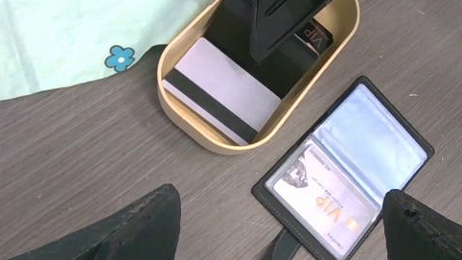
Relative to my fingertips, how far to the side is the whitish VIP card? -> Best guess: 25 millimetres right.
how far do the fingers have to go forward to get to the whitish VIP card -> 117 millimetres forward.
